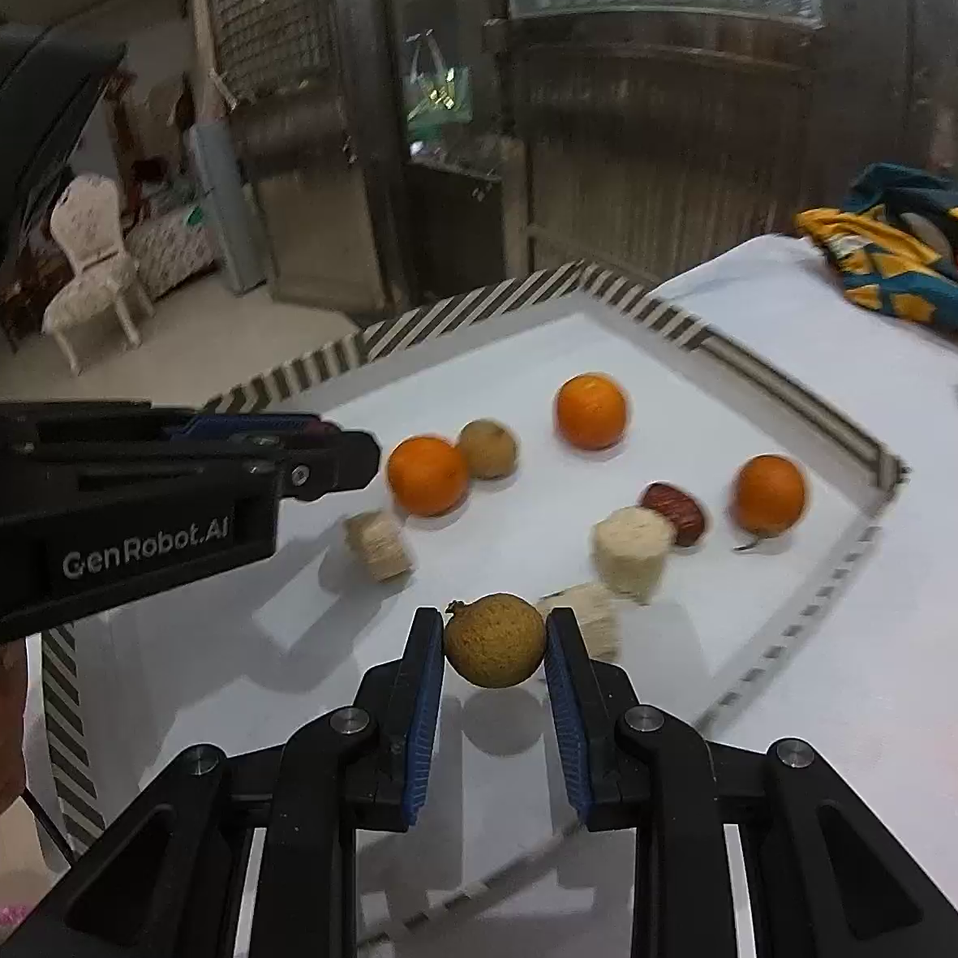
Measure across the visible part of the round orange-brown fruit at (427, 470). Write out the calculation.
Real size: about 3.1 cm
Edges: (427, 436), (427, 516)
Size in the image = 516 - 436 = 80 px
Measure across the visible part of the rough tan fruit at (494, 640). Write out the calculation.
Real size: about 2.2 cm
Edges: (494, 594), (494, 687)
Size in the image = 687 - 594 = 93 px
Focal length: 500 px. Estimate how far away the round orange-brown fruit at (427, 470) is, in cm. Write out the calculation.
Depth = focal length * real size / size in the image = 500 * 3.1 / 80 = 19.4 cm
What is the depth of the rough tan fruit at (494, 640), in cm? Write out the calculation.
Depth = focal length * real size / size in the image = 500 * 2.2 / 93 = 11.8 cm
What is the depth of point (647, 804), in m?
0.063
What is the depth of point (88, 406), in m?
0.110
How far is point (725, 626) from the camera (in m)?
0.159
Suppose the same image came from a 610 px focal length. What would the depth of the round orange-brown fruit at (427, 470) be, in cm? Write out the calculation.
Depth = focal length * real size / size in the image = 610 * 3.1 / 80 = 23.6 cm
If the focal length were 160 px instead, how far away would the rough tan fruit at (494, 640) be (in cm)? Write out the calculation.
Depth = focal length * real size / size in the image = 160 * 2.2 / 93 = 3.8 cm
